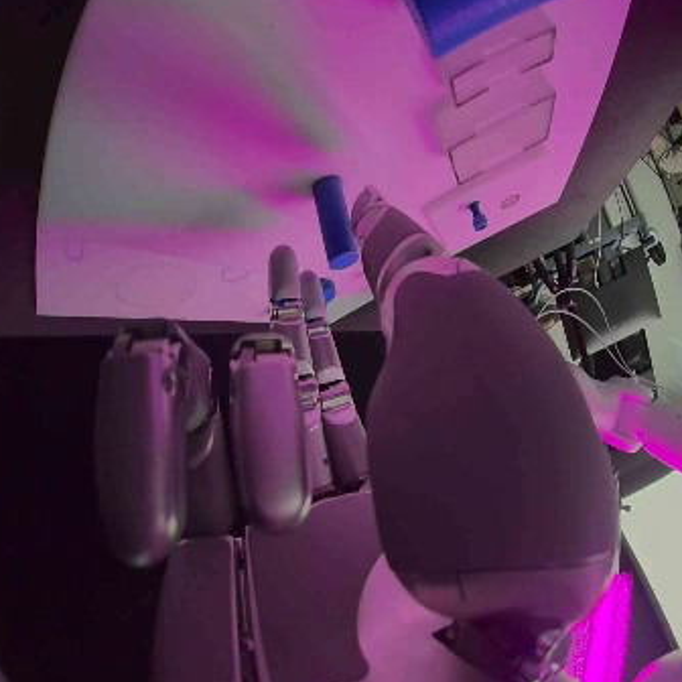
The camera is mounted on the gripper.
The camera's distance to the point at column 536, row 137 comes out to 11.8 cm.
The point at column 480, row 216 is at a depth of 20.4 cm.
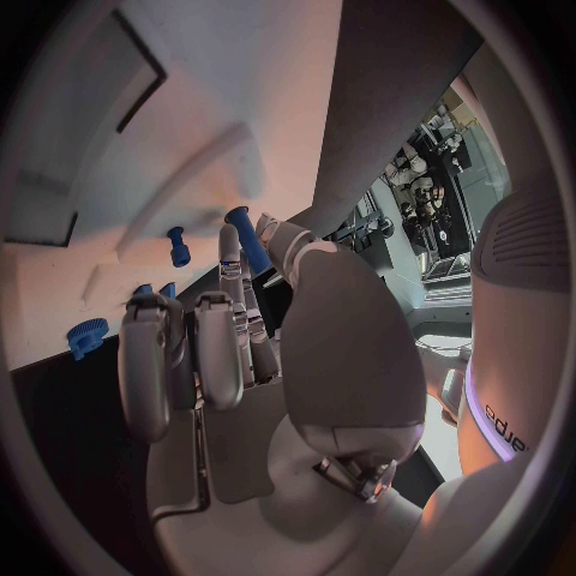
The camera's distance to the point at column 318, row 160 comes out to 12.6 cm.
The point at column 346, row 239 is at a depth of 135.2 cm.
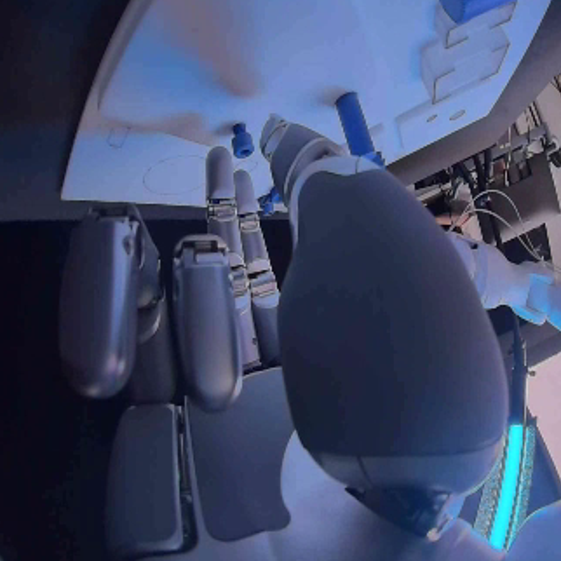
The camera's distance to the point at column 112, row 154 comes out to 12.8 cm.
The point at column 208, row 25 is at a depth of 7.0 cm.
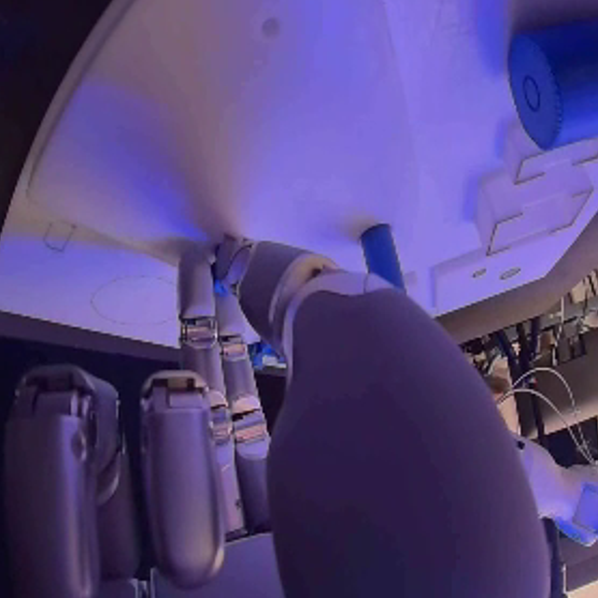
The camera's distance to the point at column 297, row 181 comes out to 11.6 cm.
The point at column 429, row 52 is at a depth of 7.8 cm.
